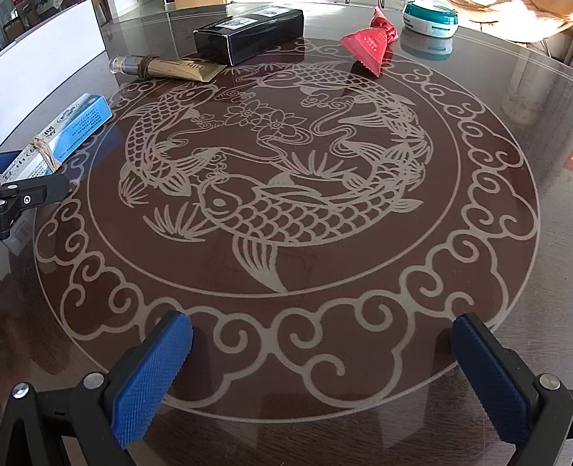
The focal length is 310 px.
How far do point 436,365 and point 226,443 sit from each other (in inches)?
3.38

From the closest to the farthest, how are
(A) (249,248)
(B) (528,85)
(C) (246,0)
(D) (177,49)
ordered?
(A) (249,248), (B) (528,85), (D) (177,49), (C) (246,0)

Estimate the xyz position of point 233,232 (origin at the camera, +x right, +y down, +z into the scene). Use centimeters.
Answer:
(-2.5, 0.0, 14.7)

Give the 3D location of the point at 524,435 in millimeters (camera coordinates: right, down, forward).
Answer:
(56, 51, 45)

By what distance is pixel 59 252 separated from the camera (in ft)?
0.492

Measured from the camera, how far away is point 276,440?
0.306ft

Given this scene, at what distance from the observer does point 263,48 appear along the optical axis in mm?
267

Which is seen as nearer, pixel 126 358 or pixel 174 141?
pixel 126 358

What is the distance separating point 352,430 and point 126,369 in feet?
0.258

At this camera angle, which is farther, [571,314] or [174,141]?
[174,141]

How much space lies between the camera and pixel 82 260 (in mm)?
145

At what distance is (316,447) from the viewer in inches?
3.56

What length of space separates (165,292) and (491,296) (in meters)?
0.148

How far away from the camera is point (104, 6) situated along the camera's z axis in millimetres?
2833

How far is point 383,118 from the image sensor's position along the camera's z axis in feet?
0.628

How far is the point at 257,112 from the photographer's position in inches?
8.04

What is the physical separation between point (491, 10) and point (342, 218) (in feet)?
5.555

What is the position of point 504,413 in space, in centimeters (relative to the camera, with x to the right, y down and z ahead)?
(5.8, 5.1, 5.8)

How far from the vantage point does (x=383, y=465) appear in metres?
0.083

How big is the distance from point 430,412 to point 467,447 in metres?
0.023

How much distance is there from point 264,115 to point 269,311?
138 mm

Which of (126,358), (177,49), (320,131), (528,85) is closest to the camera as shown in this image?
(126,358)

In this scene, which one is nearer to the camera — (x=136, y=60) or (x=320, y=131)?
(x=320, y=131)
